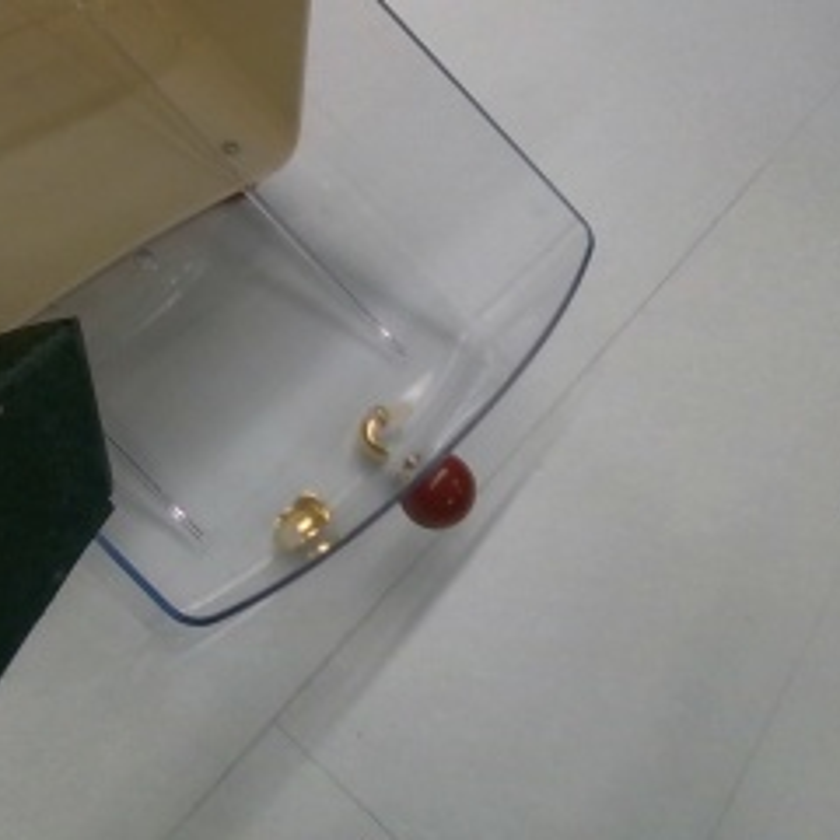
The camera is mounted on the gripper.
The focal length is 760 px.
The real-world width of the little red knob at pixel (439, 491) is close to 1.6 cm.
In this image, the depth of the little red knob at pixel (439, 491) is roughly 16.3 cm.
